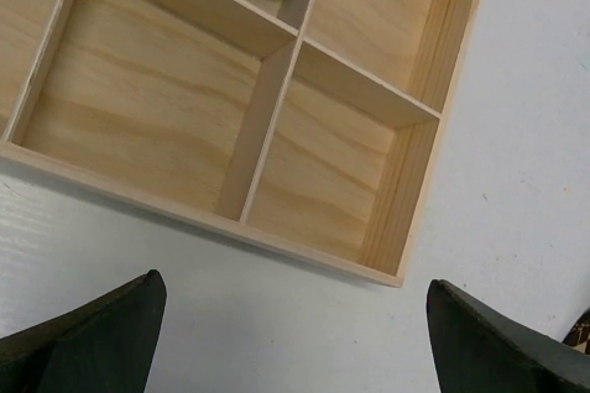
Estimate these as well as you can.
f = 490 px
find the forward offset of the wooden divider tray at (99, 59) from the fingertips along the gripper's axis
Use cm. 14.9 centimeters.
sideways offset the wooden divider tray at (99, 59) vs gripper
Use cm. 11.0 centimeters left or so.
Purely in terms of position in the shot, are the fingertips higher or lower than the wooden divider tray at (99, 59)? In the shot, the fingertips appear lower than the wooden divider tray at (99, 59).
